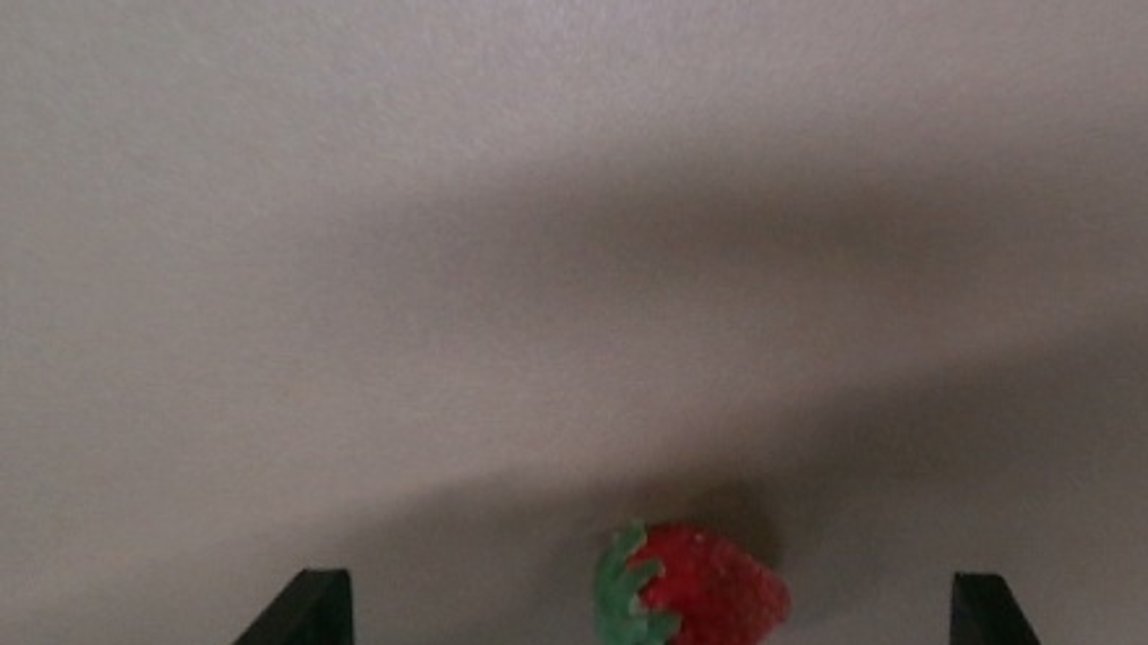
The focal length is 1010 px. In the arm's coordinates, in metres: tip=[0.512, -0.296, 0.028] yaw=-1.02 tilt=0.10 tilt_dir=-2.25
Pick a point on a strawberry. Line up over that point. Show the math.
Strawberry: pixel (684, 604)
Going straight down, the gripper lands at: (657, 536)
Gap right in the picture ≈ 0.005 m
Gap up in the picture ≈ -0.009 m
Picture right, in the arm's axes = (cos(yaw), sin(yaw)) = (cos(-1.02), sin(-1.02)) = (0.523, -0.852)
Picture up, in the arm's axes = (-sin(yaw), cos(yaw)) = (0.852, 0.523)
Move = gap right * picture right + gap up * picture up = 0.005 * (0.523, -0.852) + (-0.009) * (0.852, 0.523) = (-0.005, -0.009) m
Target = tip + move = (0.512, -0.296) + (-0.005, -0.009) = (0.507, -0.305) m
Length of the move = sqrt((-0.005)^2 + (-0.009)^2) = 0.010 m
Lined up already (within 0.02 m)? 0.010 < 0.02, so yes
